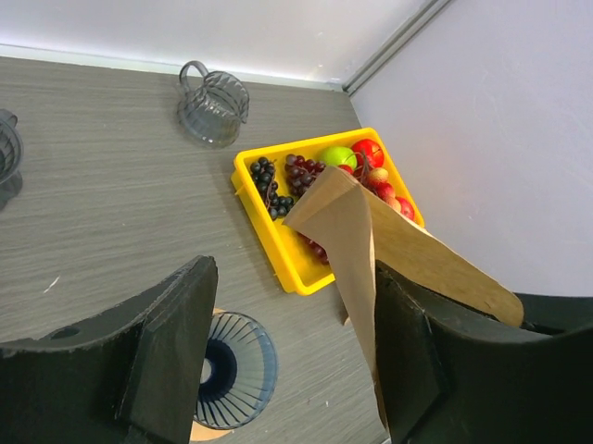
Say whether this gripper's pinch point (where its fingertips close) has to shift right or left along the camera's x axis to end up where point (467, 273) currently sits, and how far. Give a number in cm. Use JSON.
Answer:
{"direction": "right", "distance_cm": 7.4}

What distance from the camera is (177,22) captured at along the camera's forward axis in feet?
1.909

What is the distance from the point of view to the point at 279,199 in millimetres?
623

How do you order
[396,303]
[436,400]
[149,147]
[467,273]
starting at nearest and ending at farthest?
[436,400], [396,303], [467,273], [149,147]

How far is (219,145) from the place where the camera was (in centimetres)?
62.0

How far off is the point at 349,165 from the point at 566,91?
1.240ft

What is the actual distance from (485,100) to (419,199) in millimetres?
246

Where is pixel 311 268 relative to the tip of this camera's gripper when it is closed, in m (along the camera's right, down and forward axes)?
(0.028, 0.060, 0.487)

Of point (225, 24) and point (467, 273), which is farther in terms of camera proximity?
point (225, 24)

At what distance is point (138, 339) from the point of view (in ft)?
0.252

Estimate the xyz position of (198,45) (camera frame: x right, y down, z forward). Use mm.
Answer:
(-176, -317, 643)

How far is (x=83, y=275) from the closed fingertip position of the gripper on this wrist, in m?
0.402

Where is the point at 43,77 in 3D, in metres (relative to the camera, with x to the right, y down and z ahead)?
(-0.362, -0.209, 0.512)

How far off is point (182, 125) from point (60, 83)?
177 mm

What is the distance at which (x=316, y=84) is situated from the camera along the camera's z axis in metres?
0.861

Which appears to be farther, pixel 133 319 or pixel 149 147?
pixel 149 147

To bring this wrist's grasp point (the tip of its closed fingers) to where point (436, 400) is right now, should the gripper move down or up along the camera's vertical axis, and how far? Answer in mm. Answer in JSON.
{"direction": "down", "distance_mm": 20}

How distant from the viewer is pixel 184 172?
0.579 metres

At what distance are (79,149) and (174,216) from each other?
15.8 cm

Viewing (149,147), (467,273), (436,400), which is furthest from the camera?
(149,147)

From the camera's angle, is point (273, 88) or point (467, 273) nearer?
point (467, 273)

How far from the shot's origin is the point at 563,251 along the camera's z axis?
63.5cm

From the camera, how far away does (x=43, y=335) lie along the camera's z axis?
0.406 meters

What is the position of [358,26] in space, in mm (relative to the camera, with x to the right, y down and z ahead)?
(125, -409, 746)

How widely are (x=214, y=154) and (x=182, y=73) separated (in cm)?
14.0

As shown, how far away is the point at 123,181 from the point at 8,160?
143mm

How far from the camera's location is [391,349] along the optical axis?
11.1 cm
